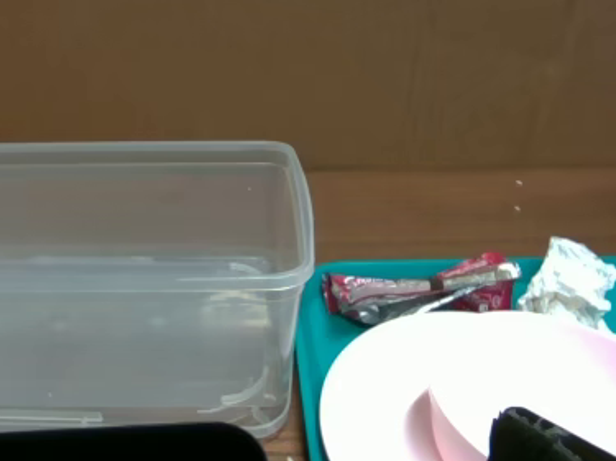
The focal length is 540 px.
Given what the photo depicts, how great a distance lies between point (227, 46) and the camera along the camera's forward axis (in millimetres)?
552

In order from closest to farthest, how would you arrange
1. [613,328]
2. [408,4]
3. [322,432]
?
1. [322,432]
2. [613,328]
3. [408,4]

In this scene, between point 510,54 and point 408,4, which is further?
point 510,54

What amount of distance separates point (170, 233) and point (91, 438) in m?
0.209

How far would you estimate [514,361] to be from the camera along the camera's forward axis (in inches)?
12.51

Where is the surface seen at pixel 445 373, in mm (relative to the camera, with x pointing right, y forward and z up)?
(72, 293, -76)

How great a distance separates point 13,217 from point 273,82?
0.301m

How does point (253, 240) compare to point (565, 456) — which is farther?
point (253, 240)

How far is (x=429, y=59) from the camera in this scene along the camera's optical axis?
580 mm

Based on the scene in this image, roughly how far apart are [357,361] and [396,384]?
0.026 m

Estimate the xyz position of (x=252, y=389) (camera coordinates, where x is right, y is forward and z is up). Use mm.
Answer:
(-31, 287, -86)

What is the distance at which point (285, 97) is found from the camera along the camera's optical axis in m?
0.584

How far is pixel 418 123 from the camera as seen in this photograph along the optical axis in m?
0.613

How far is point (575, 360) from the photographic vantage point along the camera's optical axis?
0.306m

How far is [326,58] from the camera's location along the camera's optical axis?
0.568 m

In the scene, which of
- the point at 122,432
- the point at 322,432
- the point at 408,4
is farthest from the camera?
the point at 408,4

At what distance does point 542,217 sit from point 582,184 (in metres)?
0.109

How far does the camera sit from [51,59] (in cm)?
54.1

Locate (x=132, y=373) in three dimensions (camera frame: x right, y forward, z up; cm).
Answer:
(-9.4, 27.4, -7.6)

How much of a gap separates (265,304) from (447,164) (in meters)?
0.440

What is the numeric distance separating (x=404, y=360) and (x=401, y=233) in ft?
0.620

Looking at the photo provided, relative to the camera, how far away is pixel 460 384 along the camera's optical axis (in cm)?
30.2

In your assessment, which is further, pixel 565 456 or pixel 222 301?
pixel 222 301
